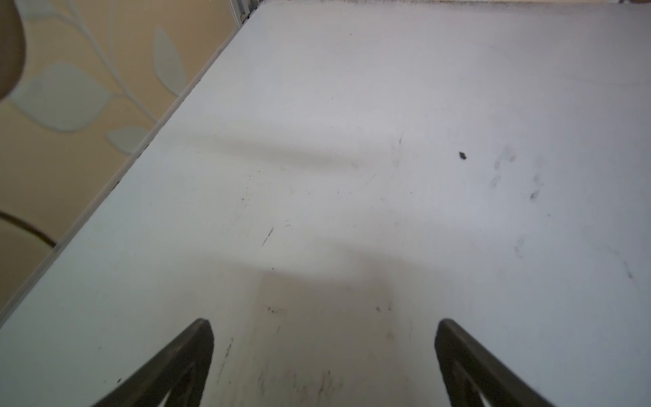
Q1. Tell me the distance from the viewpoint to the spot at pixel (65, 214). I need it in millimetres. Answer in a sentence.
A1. The camera is 219 mm from the spot at pixel (65, 214).

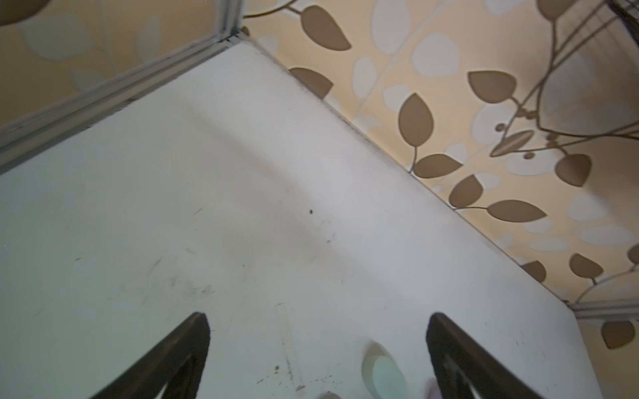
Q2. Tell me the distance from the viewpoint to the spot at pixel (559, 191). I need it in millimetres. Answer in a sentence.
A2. The camera is 477 mm from the spot at pixel (559, 191).

